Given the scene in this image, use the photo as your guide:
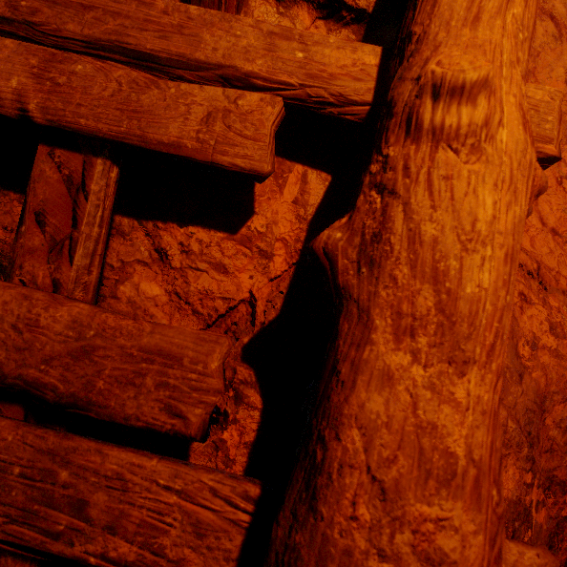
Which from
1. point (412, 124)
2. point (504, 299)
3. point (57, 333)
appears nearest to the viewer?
point (504, 299)

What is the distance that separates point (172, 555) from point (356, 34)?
1812 millimetres

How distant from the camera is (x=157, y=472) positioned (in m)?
0.70

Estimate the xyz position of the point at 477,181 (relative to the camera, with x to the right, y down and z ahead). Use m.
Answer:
(0.35, -0.18, 0.54)

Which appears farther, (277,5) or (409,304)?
(277,5)

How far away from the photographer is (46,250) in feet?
2.93

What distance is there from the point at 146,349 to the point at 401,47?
1016 millimetres

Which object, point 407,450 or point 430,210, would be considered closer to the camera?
point 407,450

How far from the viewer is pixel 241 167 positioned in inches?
34.4

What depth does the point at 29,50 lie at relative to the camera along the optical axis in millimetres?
936

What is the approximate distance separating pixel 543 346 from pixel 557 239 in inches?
23.3

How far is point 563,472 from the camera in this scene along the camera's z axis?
3.64 feet

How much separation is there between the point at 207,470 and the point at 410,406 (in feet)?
1.68

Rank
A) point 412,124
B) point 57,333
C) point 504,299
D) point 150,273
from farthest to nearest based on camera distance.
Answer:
point 150,273, point 57,333, point 412,124, point 504,299

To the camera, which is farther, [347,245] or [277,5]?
[277,5]

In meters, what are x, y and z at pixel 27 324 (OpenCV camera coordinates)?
(-0.62, 0.10, 0.76)

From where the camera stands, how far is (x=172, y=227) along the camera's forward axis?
1.12 meters

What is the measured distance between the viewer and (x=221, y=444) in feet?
3.18

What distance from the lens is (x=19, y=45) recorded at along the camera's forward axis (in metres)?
0.94

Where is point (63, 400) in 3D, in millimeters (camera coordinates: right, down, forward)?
(-508, 271, 721)

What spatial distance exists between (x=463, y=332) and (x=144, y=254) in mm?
1045

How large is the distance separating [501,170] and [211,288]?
88 cm

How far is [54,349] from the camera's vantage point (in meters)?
0.75
